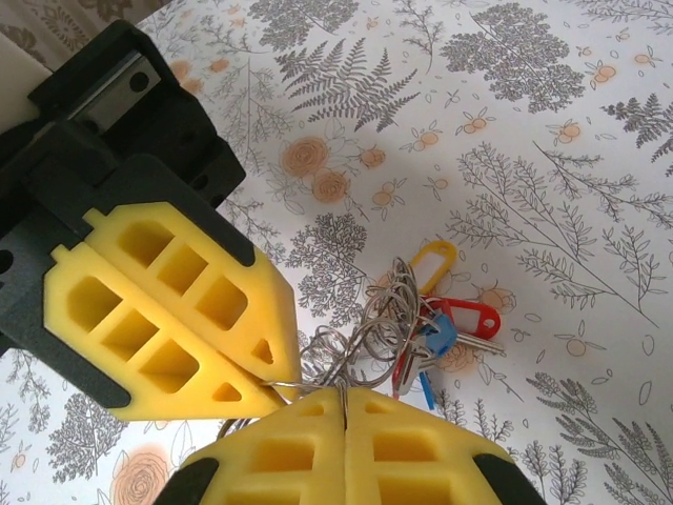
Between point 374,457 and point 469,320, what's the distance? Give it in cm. Straight line: 18.4 centimeters.
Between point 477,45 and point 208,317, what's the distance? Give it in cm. Straight line: 33.7 centimeters.
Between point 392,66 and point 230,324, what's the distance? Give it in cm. Straight line: 31.2 centimeters.
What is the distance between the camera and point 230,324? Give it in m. 0.109 meters, roughly.
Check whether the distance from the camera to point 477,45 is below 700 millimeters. yes
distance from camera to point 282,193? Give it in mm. Close to 322 millimeters.
